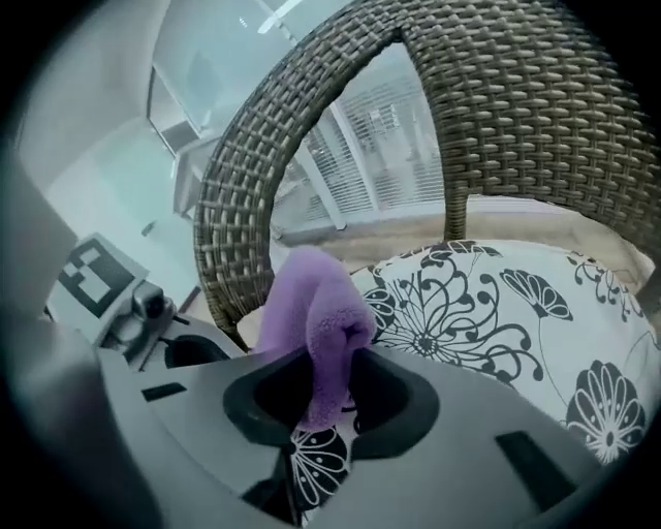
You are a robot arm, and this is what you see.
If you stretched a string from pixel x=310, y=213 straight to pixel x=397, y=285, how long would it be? ~1.140 m
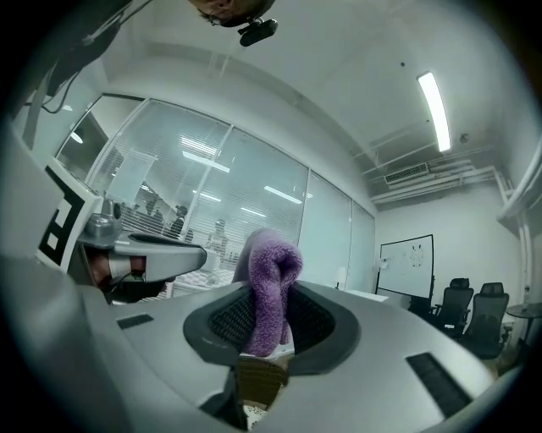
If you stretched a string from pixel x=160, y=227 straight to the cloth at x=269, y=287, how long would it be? ~1.144 m
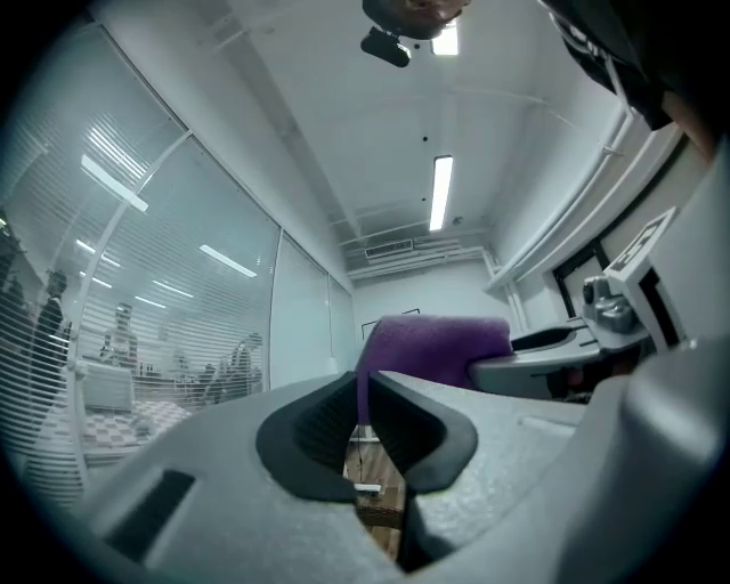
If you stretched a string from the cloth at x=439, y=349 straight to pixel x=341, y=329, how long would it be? ~2.615 m
